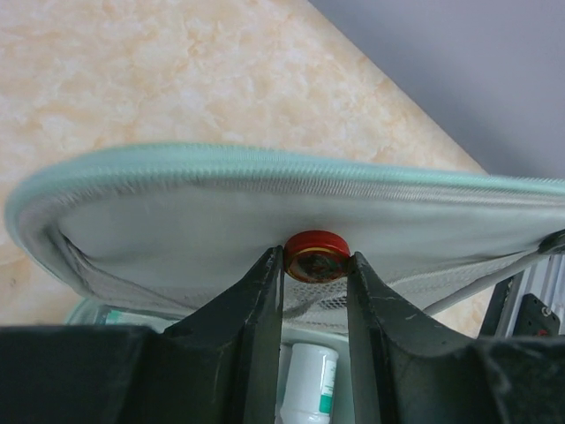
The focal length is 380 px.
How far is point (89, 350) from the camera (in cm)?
3.3
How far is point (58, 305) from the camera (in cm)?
32.2
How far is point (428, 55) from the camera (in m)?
0.63
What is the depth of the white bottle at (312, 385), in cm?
34.0
